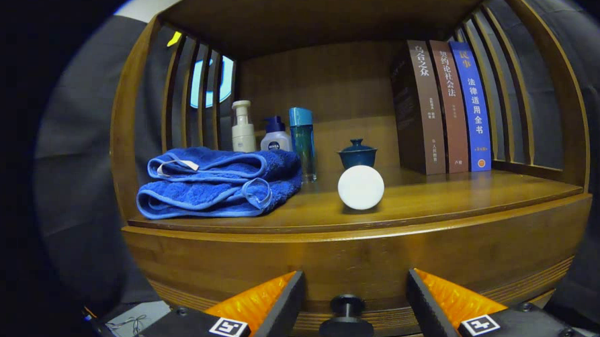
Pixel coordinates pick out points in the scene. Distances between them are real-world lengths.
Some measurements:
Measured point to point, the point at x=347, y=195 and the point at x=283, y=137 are 26 cm apart.
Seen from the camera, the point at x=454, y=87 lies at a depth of 27 cm.
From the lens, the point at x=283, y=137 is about 40 cm away.
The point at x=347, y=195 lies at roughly 17 cm from the camera.
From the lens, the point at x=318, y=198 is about 23 cm away.
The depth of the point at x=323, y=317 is 13 cm.
